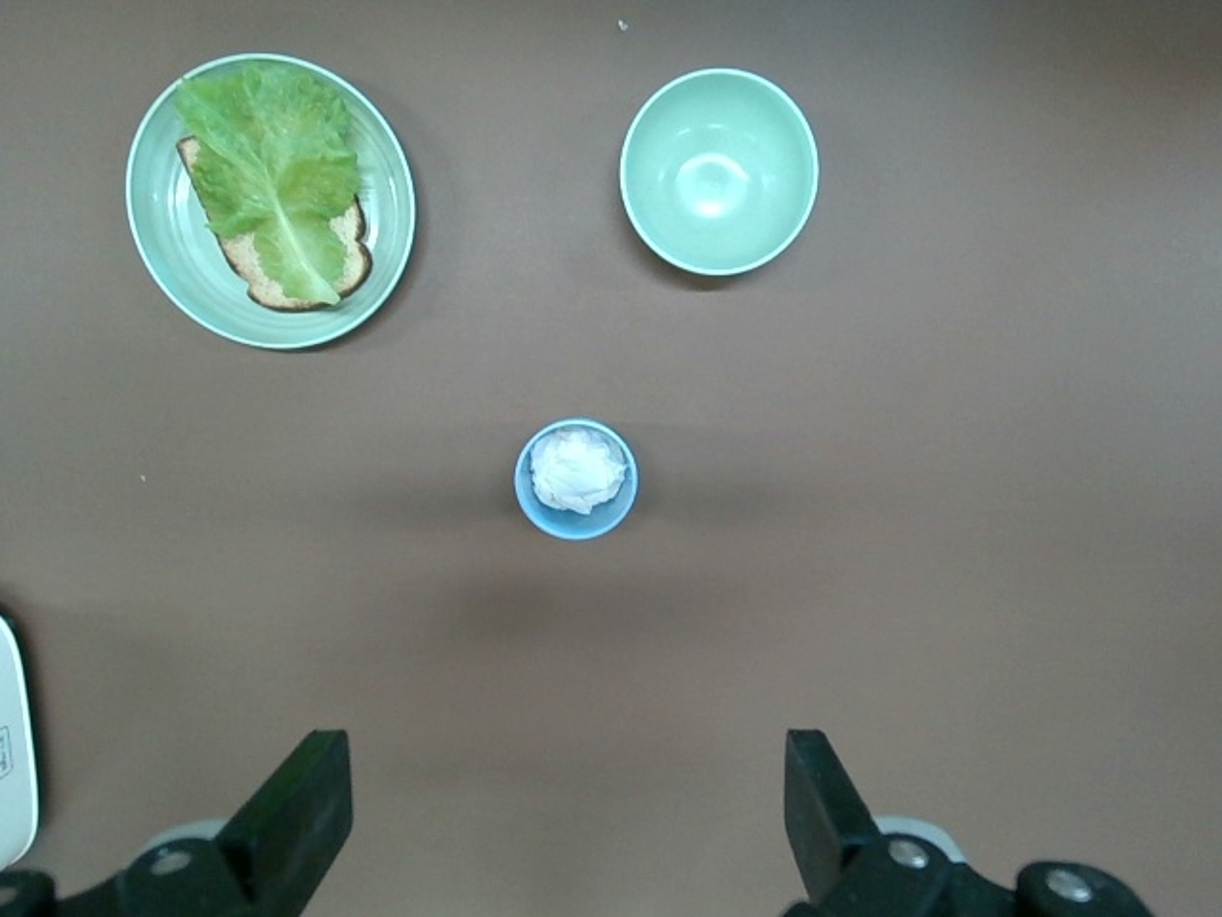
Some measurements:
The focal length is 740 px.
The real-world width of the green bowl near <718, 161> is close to 13.6 cm.
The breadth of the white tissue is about 6.5 cm.
